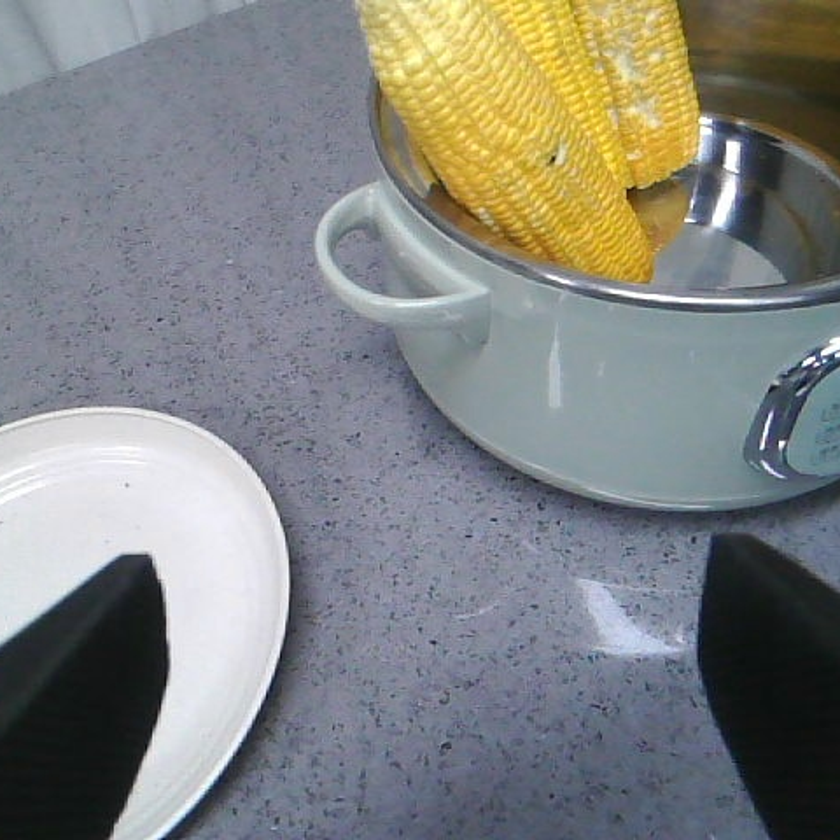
I need the distance from the fingertips to the corn at column 496, row 132. Roughly is fine.
19 centimetres.
Along the approach direction, how far is the white plate past the fingertips? Roughly is fine.
24 centimetres.
I need to center on the white plate. Shift left or right?
Left.
